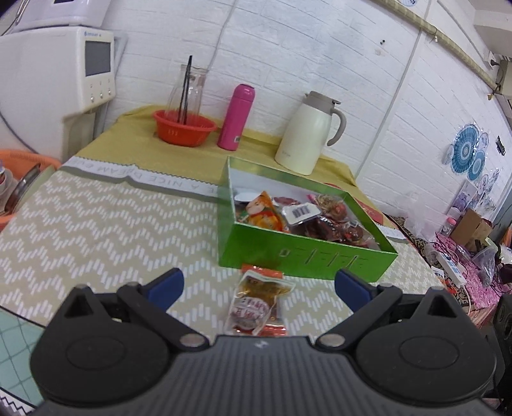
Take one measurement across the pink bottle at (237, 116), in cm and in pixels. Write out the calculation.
Actual size ≈ 5.9 cm
Endpoints: (226, 113), (246, 120)
Size in the image = sqrt((246 - 226)^2 + (120 - 113)^2) = 21 px
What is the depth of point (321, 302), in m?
0.291
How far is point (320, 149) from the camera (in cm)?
70.2
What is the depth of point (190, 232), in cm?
31.6
